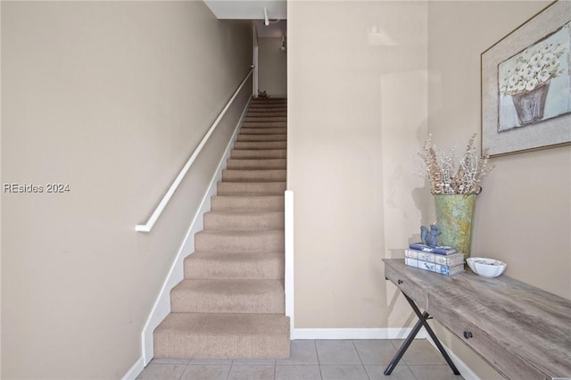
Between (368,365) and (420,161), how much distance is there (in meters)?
1.51

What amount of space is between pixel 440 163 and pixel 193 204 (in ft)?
6.71

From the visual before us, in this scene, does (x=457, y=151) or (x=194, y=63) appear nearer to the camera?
(x=457, y=151)

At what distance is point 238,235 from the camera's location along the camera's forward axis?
8.11 feet

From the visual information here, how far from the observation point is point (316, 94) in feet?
7.01

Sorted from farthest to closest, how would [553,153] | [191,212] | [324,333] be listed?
[191,212] > [324,333] > [553,153]

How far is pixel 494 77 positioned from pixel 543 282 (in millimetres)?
1035

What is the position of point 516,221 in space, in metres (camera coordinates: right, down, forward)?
(1.13, 0.16, 1.30)

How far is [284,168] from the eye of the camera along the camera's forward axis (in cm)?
347

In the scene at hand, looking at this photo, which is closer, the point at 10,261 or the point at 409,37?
the point at 10,261

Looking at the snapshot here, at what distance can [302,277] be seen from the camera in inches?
82.7

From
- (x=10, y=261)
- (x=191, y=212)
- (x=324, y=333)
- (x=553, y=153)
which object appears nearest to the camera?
(x=10, y=261)

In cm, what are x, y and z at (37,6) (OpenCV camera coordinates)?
(-97, -72, 104)

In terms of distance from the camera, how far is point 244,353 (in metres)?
1.78

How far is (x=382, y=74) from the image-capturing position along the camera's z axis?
2.13 meters

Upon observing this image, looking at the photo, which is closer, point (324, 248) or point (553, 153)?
point (553, 153)

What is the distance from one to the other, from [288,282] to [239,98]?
340 centimetres

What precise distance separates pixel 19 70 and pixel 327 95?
1.79m

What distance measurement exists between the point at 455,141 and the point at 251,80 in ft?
15.9

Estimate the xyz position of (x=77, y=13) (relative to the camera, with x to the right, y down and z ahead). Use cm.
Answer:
(-95, -80, 120)

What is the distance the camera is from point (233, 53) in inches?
158

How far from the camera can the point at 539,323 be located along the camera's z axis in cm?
86

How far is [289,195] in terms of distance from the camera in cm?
204
